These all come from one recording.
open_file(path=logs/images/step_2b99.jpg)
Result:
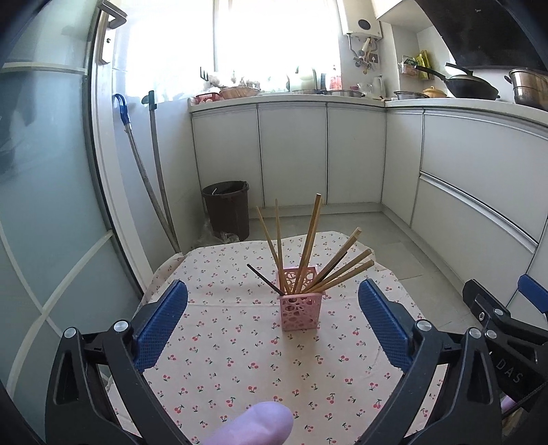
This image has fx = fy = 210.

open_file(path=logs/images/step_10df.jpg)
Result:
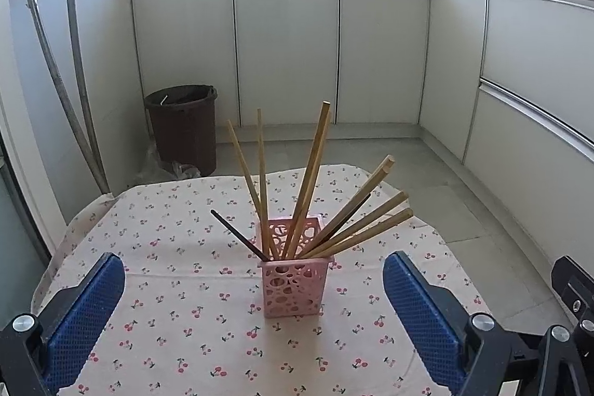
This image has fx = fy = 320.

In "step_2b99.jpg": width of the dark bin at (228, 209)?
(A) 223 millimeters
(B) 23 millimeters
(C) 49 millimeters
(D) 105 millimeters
(A) 223 millimeters
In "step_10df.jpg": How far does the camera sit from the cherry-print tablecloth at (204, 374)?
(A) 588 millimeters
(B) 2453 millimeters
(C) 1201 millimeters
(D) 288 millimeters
(D) 288 millimeters
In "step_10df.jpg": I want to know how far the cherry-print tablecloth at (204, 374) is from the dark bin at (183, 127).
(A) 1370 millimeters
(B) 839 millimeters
(B) 839 millimeters
